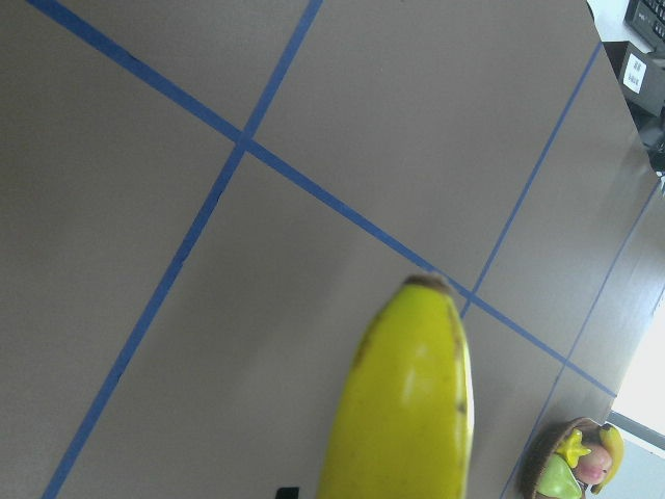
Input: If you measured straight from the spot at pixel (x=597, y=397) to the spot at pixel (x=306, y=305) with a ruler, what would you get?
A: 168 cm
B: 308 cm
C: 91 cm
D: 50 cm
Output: C
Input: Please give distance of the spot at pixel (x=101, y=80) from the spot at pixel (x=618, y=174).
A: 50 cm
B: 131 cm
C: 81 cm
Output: C
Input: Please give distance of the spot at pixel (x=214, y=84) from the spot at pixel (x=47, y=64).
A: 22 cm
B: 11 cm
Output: B
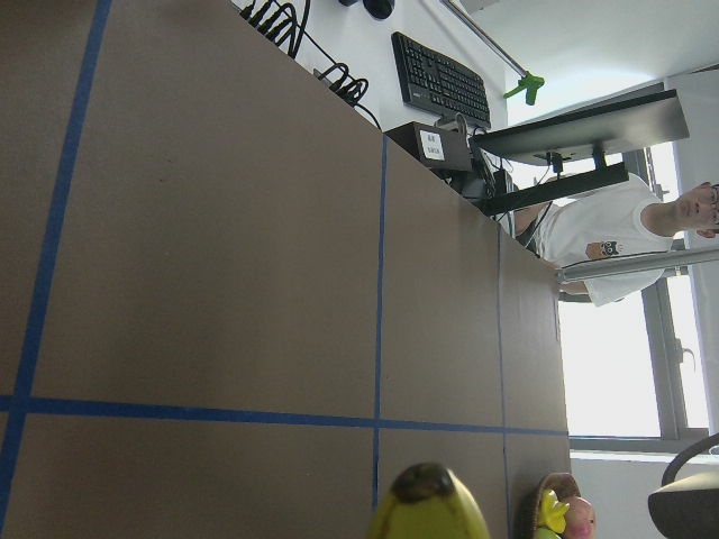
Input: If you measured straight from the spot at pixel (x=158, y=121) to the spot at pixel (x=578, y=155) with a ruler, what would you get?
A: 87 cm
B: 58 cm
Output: A
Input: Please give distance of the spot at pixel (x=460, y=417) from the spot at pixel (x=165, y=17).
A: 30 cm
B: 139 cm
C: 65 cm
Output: C
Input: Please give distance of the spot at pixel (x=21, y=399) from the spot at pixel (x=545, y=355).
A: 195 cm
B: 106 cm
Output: B
